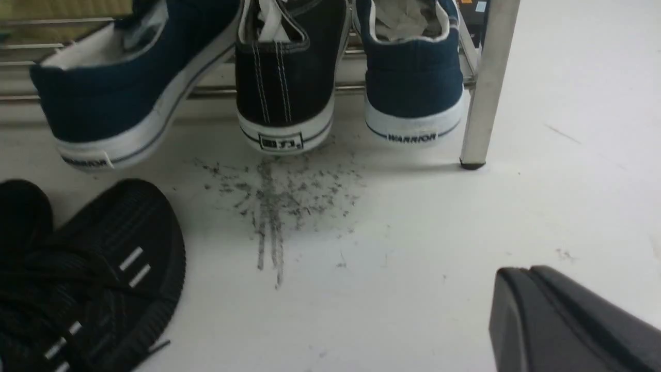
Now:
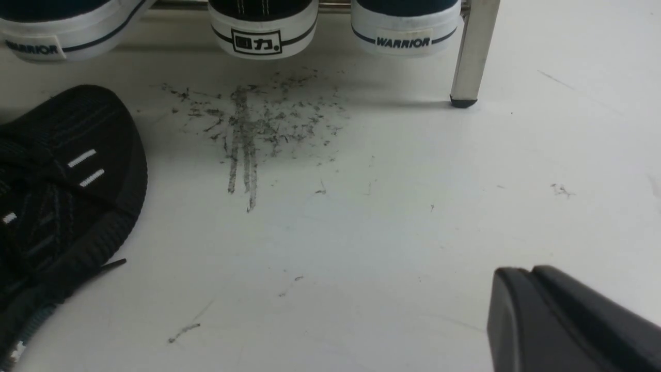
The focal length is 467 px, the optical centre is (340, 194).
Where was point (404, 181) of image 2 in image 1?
[417, 251]
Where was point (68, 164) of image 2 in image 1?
[119, 267]
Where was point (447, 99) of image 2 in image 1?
[457, 161]
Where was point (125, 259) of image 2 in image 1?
[169, 340]
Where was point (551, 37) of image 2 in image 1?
[559, 86]
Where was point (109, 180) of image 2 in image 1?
[153, 273]
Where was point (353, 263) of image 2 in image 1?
[372, 339]
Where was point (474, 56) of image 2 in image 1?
[479, 125]
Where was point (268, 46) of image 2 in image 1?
[291, 145]
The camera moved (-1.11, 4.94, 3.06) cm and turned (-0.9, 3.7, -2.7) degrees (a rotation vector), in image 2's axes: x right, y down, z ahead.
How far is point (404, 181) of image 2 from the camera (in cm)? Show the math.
In image 1: (417, 251)
Lens distortion: small
With the camera's turn undone = (417, 251) rotated by (0.9, -3.7, 2.7) degrees = (384, 246)
Shift in y = 246 - 181 = 65 px
Pixels from centre = 246 - 194 = 52 px
Depth = (focal length · move down - pixels from centre · move ahead) / shift = (467 · 4.94 - 52 · 3.06) / 65 = (2306.98 - 159.12) / 65 = 2147.86 / 65 = 33.0 cm
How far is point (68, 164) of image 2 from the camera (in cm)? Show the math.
In image 1: (119, 267)
Lens distortion: small
With the camera's turn undone = (119, 267) rotated by (0.9, -3.7, 2.7) degrees = (78, 250)
Shift in y = 250 - 164 = 86 px
Pixels from centre = 250 - 194 = 56 px
Depth = (focal length · move down - pixels from centre · move ahead) / shift = (467 · 4.94 - 56 · 3.06) / 86 = (2306.98 - 171.36) / 86 = 2135.62 / 86 = 24.8 cm
